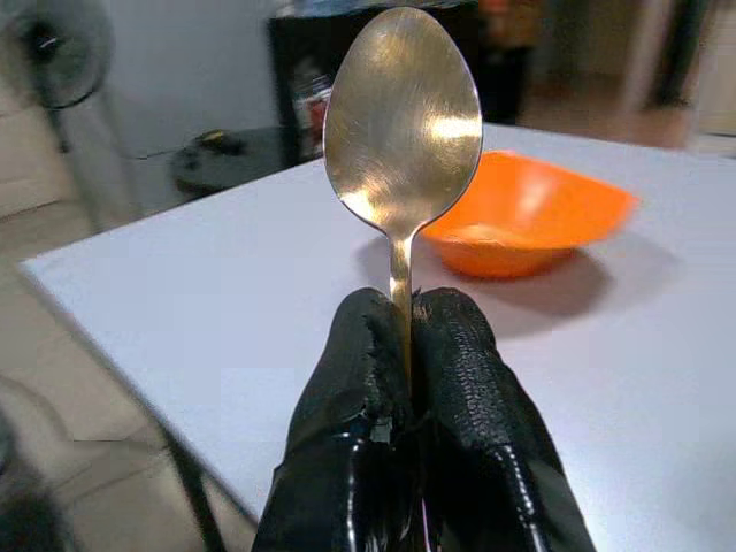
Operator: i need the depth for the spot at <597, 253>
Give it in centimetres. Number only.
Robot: 39.6
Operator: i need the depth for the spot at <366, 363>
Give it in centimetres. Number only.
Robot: 6.7
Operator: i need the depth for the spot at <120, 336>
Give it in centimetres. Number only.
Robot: 33.1
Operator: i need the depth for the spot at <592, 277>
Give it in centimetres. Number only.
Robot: 36.4
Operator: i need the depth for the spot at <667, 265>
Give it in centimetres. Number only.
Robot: 37.4
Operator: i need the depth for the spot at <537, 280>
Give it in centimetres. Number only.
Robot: 36.6
